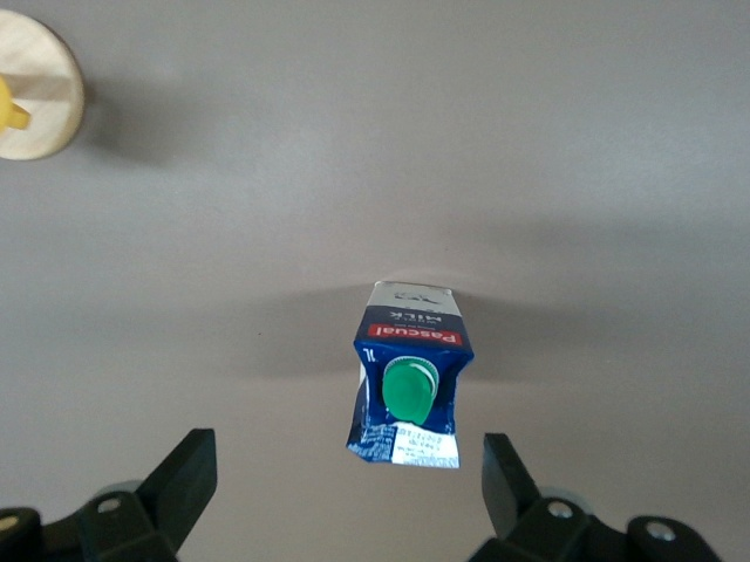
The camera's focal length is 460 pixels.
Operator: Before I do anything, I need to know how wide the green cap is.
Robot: approximately 3.0 cm
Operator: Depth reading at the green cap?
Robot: approximately 25.1 cm
